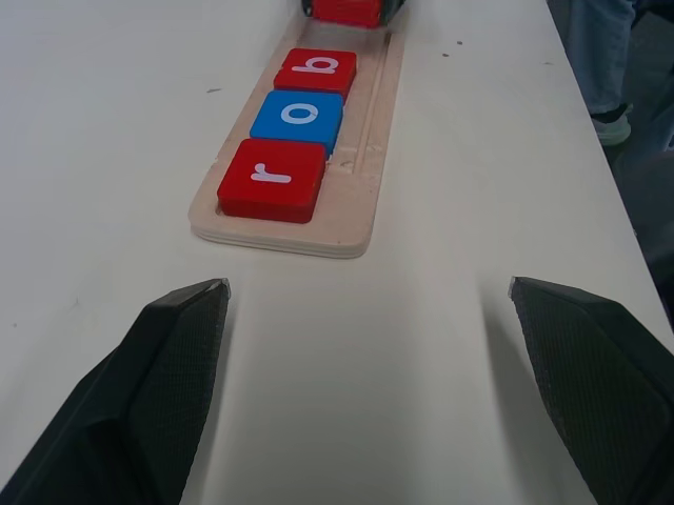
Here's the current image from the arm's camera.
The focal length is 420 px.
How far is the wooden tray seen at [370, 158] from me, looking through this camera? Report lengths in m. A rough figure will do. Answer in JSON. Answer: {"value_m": 0.15}
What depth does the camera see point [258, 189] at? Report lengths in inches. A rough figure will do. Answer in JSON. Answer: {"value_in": 5}
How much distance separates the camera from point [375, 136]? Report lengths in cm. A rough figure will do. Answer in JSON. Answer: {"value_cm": 16}
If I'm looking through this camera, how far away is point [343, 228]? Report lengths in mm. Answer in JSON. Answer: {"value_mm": 130}
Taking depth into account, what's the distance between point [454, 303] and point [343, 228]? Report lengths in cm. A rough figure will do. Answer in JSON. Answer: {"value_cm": 4}
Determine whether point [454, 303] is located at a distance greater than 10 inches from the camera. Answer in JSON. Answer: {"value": false}
